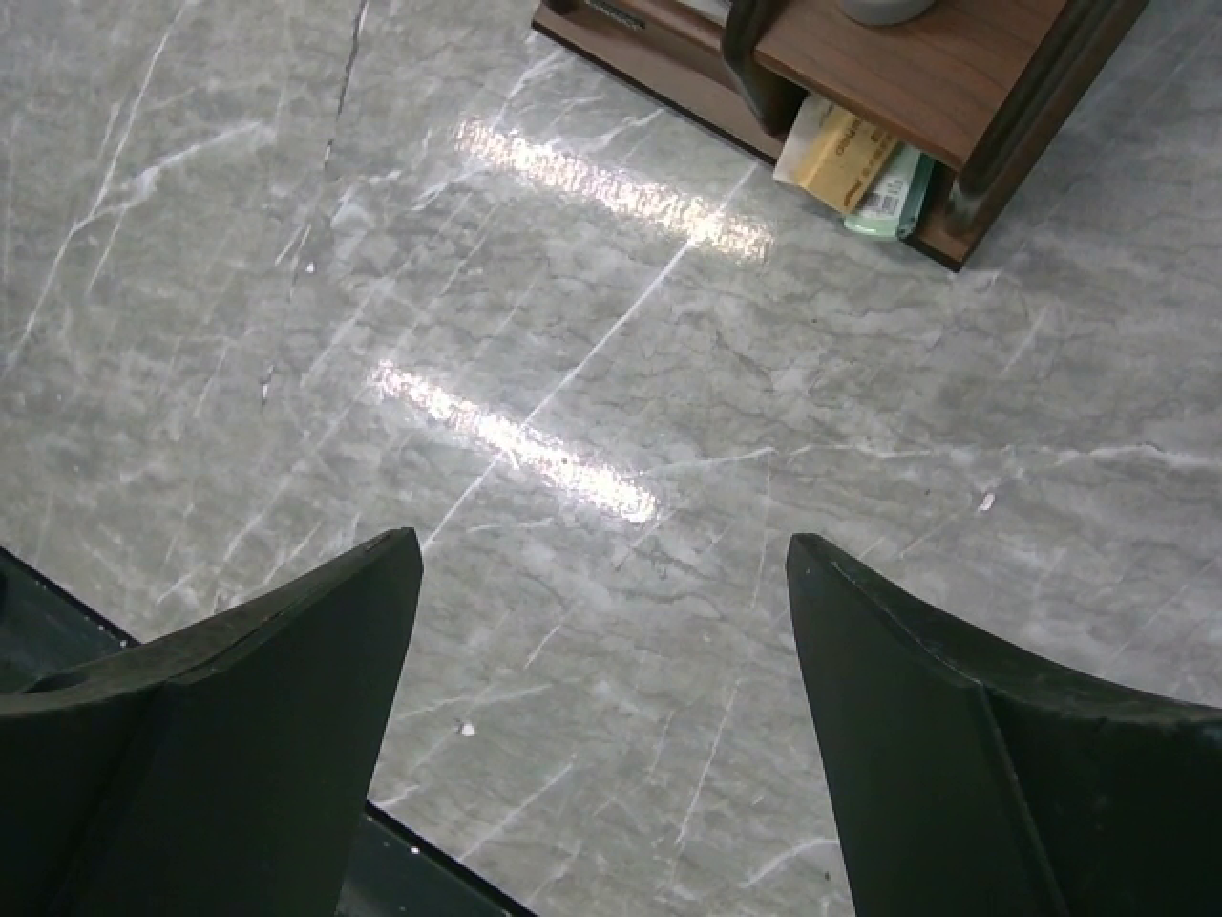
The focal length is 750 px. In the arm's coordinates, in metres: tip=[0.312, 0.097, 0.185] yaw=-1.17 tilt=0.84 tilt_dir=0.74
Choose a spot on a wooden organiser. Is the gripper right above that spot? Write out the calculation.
Wooden organiser: pixel (978, 81)
Going straight down, the gripper lands at: (763, 461)
Error right in the picture ≈ 0.072 m
Error up in the picture ≈ 0.110 m
Picture right, in the arm's axes = (cos(yaw), sin(yaw)) = (cos(-1.17), sin(-1.17)) = (0.390, -0.921)
Picture up, in the arm's axes = (-sin(yaw), cos(yaw)) = (0.921, 0.390)
Move = error right × picture right + error up × picture up = 0.072 × (0.390, -0.921) + 0.110 × (0.921, 0.390) = (0.129, -0.023) m
Target = tip + move = (0.312, 0.097) + (0.129, -0.023) = (0.441, 0.074) m
Distance to move = √(0.129² + (-0.023)²) = 0.131 m
Lined up (within 0.02 m)? 0.131 ≥ 0.02, so no
